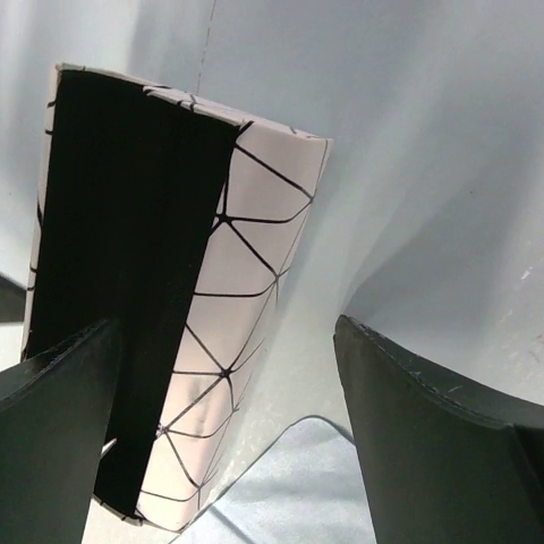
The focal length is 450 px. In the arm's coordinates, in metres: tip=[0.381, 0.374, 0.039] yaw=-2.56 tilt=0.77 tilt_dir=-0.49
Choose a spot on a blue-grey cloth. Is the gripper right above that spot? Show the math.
Blue-grey cloth: at (280, 496)
Where the gripper would land: (223, 314)
Offset right in the image: about 0.015 m
Offset up in the image: about -0.084 m
Image right, in the arm's axes = (cos(yaw), sin(yaw)) = (cos(-2.56), sin(-2.56)) = (-0.836, -0.549)
Image up, in the arm's axes = (-sin(yaw), cos(yaw)) = (0.549, -0.836)
Move = offset right * image right + offset up * image up = 0.015 * (-0.836, -0.549) + (-0.084) * (0.549, -0.836) = (-0.059, 0.062) m
Target = tip + move = (0.381, 0.374) + (-0.059, 0.062) = (0.322, 0.436) m
Distance to move = sqrt((-0.059)^2 + 0.062^2) = 0.086 m
Lined up (within 0.02 m)? 0.086 >= 0.02, so no
